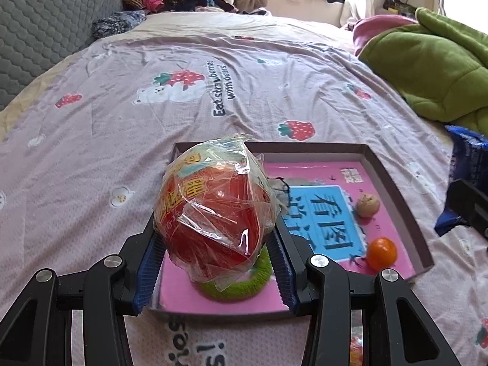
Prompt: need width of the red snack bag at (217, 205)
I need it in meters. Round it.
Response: ~0.05 m

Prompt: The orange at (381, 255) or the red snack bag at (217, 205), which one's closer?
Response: the red snack bag

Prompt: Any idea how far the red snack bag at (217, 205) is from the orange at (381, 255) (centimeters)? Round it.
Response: ~22 cm

